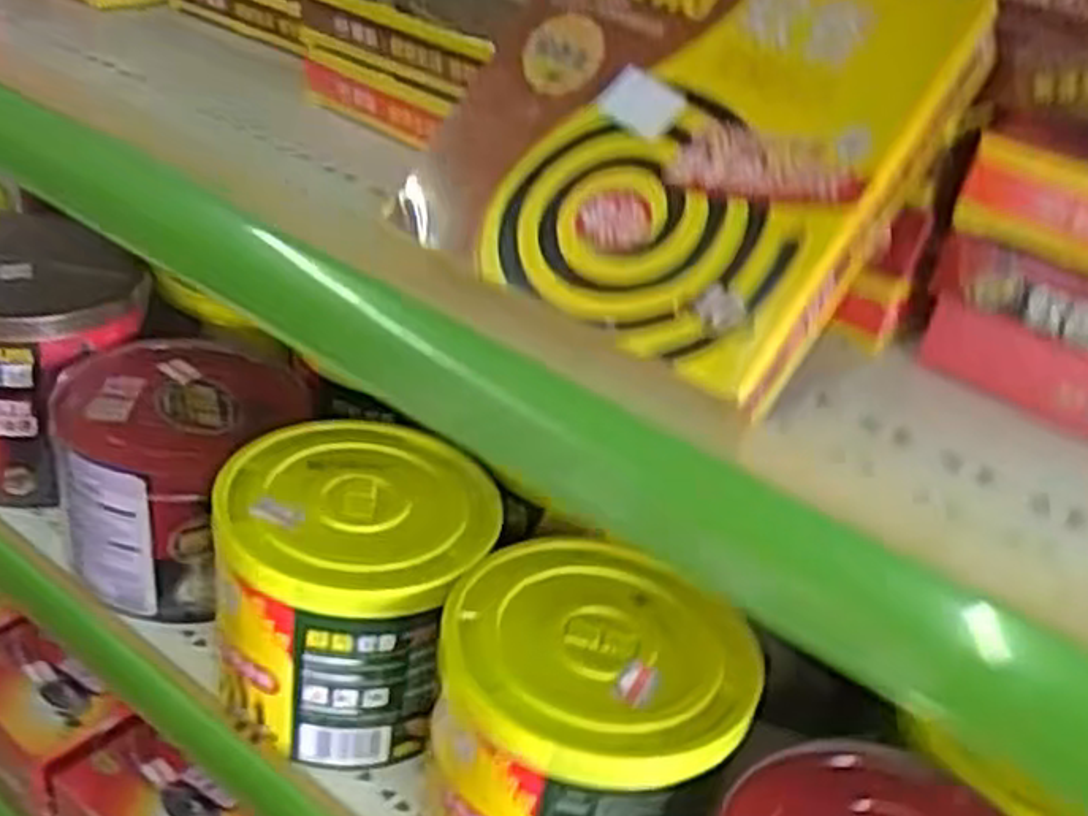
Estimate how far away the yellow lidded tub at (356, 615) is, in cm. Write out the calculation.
Edge pixels: (356, 421), (356, 770)
Physical size ~ 17.3 cm
Size in the image = 770 - 421 = 349 px
Focal length ~ 1140 px
Depth = focal length * physical size / size in the image = 1140 * 17.3 / 349 = 56.5 cm
